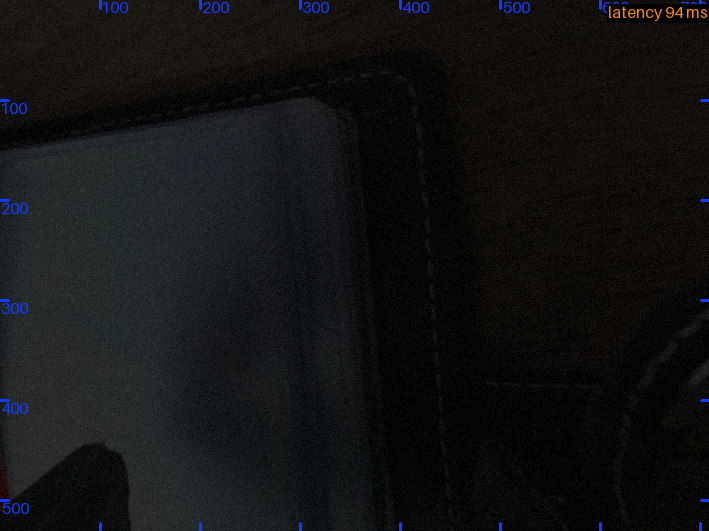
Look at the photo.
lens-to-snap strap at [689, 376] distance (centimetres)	8.4
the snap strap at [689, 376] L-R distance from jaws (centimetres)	right by 4.4
